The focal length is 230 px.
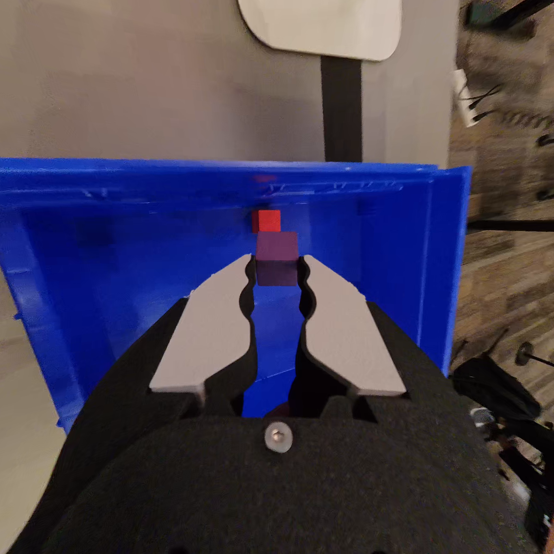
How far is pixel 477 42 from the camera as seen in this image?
1195 mm

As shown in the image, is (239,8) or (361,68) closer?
(239,8)

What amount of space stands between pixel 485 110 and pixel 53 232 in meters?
1.991

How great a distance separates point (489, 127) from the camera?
1364 millimetres

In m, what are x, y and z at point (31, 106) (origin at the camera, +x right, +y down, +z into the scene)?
(-0.157, -0.110, 0.149)

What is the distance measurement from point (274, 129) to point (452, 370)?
2.232 metres

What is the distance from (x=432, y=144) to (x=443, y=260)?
0.183 m

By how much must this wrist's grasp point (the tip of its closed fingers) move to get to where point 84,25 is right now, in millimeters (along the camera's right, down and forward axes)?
(-125, -153, 8)

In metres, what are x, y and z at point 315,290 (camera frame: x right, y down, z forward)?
(0.016, 0.006, 0.098)

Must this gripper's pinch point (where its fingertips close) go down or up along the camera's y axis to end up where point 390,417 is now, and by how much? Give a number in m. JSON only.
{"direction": "down", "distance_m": 0.045}

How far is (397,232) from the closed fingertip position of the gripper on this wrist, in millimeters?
147

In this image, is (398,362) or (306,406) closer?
(398,362)

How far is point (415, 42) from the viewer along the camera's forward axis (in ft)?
0.809

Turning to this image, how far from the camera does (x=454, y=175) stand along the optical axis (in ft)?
0.565

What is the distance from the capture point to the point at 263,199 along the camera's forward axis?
7.44 inches

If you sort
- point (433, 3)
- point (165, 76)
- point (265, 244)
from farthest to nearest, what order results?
1. point (433, 3)
2. point (165, 76)
3. point (265, 244)

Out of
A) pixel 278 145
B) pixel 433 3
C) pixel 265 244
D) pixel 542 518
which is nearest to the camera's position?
pixel 265 244

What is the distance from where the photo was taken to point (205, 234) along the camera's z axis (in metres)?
0.203

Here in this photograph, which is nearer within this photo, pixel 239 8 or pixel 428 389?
pixel 428 389

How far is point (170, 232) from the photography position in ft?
0.631

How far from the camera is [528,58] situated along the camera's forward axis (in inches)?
53.65

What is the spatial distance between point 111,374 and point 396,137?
0.326 m

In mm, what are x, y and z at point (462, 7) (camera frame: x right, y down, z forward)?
(906, -1313, 1135)

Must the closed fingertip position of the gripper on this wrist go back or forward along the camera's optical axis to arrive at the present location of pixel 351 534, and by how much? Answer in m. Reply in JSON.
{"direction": "back", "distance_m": 0.105}

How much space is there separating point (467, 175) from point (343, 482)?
210 millimetres

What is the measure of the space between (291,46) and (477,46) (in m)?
1.743

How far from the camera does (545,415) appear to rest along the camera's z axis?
2.790 metres
